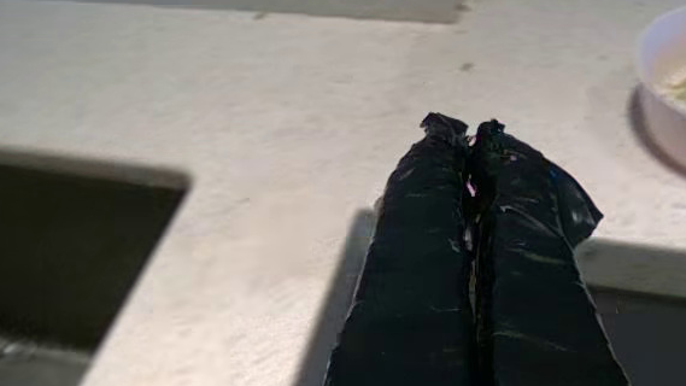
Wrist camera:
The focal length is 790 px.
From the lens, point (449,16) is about 0.536 m away.
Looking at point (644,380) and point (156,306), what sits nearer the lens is point (156,306).
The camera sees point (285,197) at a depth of 0.442 m.
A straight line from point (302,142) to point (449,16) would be 0.147 m long.
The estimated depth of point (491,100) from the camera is 0.479 m.
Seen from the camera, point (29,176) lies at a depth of 0.517 m.
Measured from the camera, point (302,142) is 0.473 m away.
